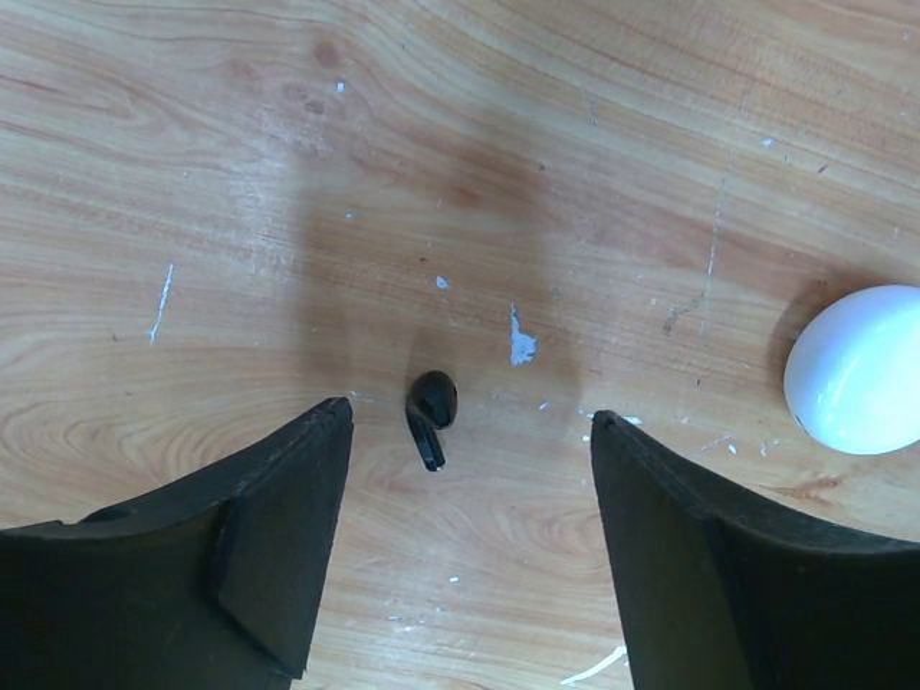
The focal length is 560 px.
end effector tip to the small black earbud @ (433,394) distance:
0.4 inches.
